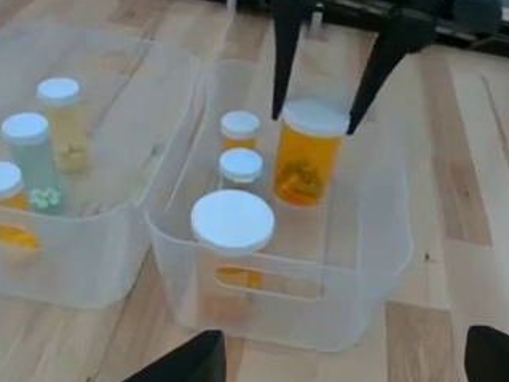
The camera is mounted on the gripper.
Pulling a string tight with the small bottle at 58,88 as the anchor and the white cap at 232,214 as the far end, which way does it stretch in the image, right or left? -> right
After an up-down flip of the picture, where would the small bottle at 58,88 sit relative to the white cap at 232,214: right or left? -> left
